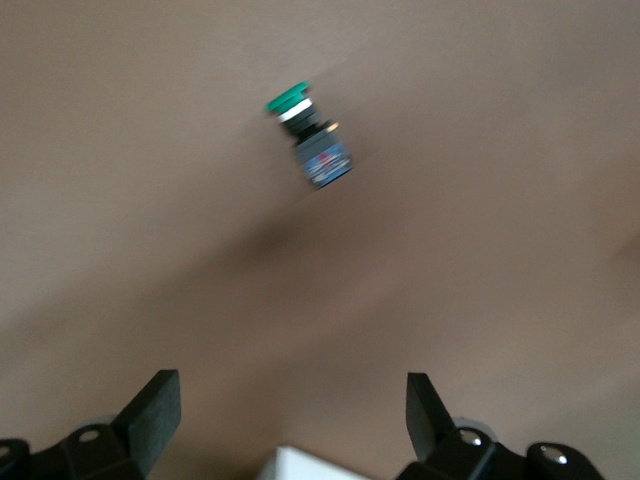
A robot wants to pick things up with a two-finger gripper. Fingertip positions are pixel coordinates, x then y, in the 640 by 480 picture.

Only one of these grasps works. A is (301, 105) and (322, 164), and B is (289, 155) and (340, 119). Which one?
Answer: B

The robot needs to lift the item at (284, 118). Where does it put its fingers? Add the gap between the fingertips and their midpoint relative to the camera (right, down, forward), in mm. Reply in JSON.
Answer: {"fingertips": [[282, 153], [344, 115]], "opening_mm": 61, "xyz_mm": [-8, -90, 324]}

